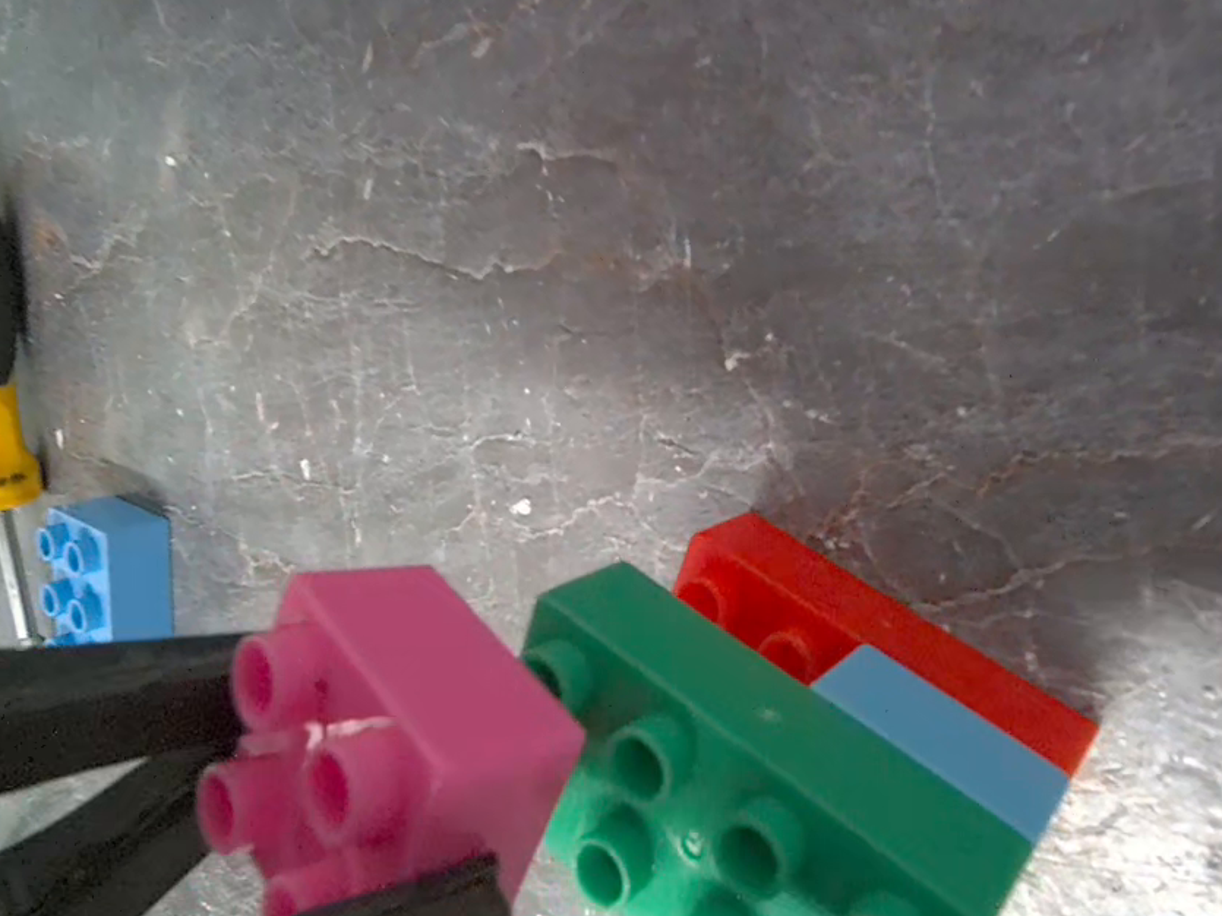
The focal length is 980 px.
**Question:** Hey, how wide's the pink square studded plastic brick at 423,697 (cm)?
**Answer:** 3.6 cm

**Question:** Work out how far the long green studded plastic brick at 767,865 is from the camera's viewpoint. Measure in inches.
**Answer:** 4.5 in

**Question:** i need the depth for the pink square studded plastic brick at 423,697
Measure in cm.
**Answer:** 10.2 cm

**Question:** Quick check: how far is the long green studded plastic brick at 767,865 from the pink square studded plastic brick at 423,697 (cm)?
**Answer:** 4.4 cm

